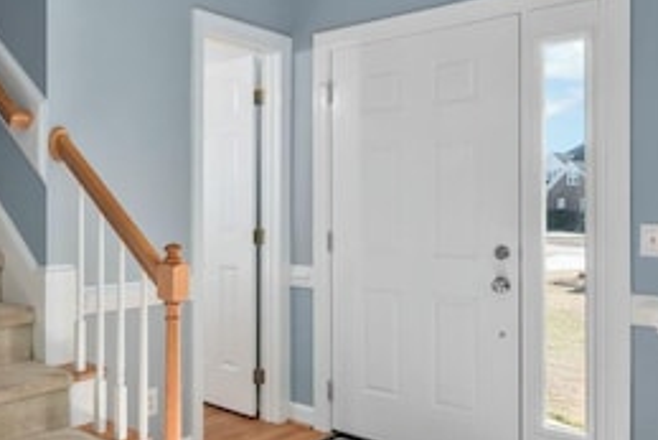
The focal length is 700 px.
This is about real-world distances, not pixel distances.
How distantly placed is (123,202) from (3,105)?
0.65 m

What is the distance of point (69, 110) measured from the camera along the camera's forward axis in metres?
2.60

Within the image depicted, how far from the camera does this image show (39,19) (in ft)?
8.21

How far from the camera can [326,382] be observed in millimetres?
3700

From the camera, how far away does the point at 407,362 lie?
3.49 m

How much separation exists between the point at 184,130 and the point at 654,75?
1.81 m

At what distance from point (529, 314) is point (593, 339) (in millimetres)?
236

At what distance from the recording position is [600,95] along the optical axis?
3.05m

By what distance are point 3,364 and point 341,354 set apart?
1.77m

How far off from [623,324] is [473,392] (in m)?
0.66

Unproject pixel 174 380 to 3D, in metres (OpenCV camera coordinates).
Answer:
(-0.49, 0.50, 2.16)

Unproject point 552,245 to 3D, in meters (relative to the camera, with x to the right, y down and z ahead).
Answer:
(0.84, 0.09, 3.17)

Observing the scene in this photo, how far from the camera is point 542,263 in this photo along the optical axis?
318cm

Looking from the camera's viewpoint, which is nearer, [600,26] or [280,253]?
[600,26]

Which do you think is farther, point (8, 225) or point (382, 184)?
point (382, 184)

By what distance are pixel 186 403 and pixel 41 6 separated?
1.81 metres

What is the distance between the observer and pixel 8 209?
8.62 ft

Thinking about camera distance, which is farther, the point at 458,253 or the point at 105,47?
the point at 458,253

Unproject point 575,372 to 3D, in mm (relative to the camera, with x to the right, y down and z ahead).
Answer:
(917, 598, 3170)

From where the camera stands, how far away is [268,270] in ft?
12.3

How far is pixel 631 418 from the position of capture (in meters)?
3.05
